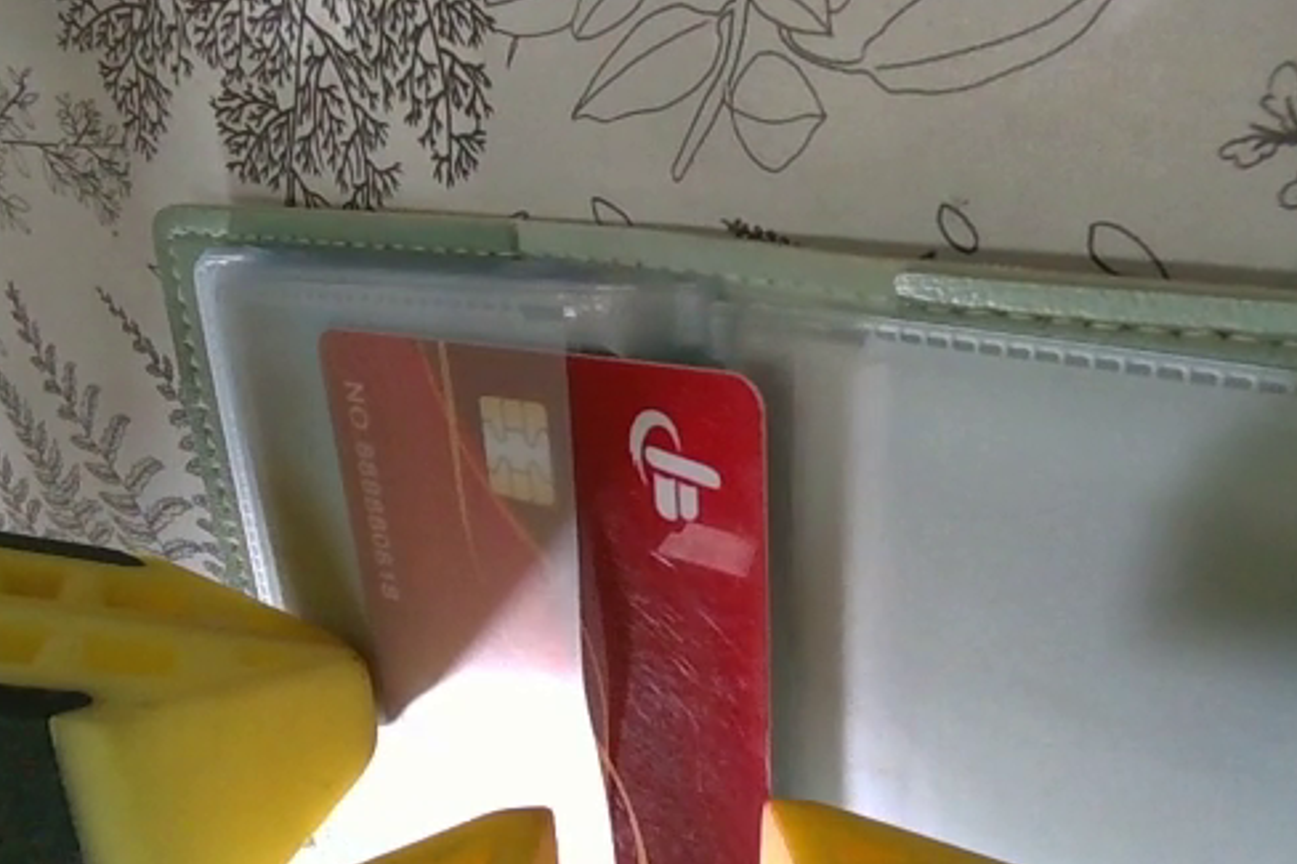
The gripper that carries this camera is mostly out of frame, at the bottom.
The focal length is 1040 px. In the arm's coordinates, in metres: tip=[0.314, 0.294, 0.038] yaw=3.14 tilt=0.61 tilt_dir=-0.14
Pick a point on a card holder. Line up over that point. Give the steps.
Card holder: pixel (1133, 554)
Spot straight below the gripper: (739, 771)
Offset right in the image ≈ 0.031 m
Offset up in the image ≈ 0.029 m
Image right, in the arm's axes = (cos(yaw), sin(yaw)) = (cos(3.14), sin(3.14)) = (-1.000, 0.002)
Image up, in the arm's axes = (-sin(yaw), cos(yaw)) = (-0.002, -1.000)
Move = offset right × image right + offset up × image up = 0.031 × (-1.000, 0.002) + 0.029 × (-0.002, -1.000) = (-0.031, -0.029) m
Goal = tip + move = (0.314, 0.294) + (-0.031, -0.029) = (0.283, 0.265) m
Distance to move = √((-0.031)² + (-0.029)²) = 0.042 m
Lined up before moving (within 0.02 m)? 0.042 ≥ 0.02, so no
